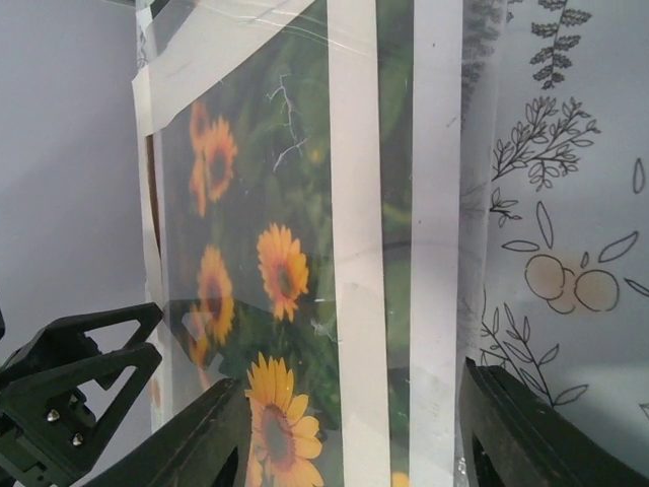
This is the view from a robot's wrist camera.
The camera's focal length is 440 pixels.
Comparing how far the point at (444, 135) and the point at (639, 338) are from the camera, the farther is the point at (444, 135).
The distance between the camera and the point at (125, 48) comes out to 46 centimeters.
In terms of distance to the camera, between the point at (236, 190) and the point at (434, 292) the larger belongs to the point at (236, 190).
